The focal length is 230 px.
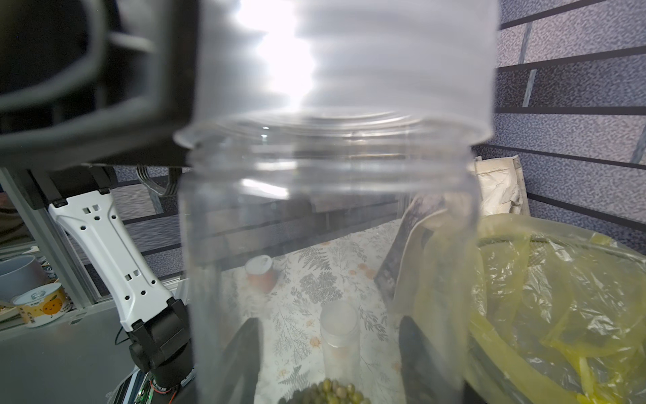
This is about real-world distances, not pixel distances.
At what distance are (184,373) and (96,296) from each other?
410 mm

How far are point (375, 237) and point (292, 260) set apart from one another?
44 millimetres

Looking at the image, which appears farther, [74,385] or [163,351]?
[74,385]

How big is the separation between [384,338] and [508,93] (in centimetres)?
68.1

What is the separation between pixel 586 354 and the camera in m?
0.228

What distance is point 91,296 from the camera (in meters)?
0.580

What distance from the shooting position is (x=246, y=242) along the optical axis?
11.5 centimetres

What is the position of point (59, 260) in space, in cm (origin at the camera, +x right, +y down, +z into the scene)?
(-62.9, 12.4, 53.0)

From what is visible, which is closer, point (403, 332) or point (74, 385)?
point (403, 332)

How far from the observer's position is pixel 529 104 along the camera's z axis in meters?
0.511

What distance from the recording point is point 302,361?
88 millimetres

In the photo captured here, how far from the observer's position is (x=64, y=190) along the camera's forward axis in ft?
0.956

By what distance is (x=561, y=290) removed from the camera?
24.6cm

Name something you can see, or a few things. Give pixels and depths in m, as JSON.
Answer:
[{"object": "beans", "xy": [328, 388], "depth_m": 0.080}, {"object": "jar", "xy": [328, 245], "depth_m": 0.112}]

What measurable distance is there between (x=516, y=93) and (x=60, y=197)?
85.4 cm

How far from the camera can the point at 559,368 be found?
251mm

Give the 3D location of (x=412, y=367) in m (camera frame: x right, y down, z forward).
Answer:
(0.031, 0.054, 0.080)

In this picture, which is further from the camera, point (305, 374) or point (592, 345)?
point (592, 345)
